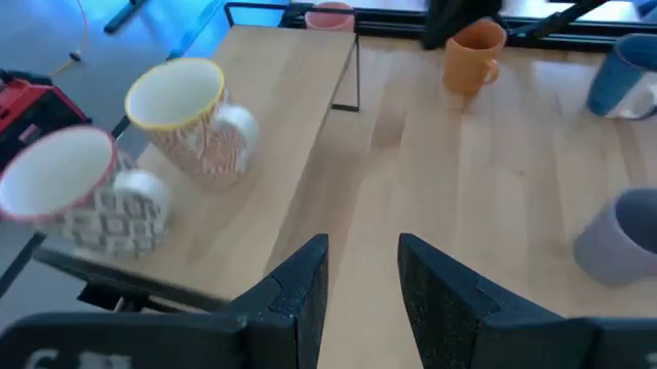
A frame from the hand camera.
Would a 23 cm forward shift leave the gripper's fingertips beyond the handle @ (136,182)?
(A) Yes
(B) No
A
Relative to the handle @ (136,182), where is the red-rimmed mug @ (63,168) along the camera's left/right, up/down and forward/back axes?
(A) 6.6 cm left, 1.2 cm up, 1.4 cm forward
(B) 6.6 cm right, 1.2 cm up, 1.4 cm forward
A
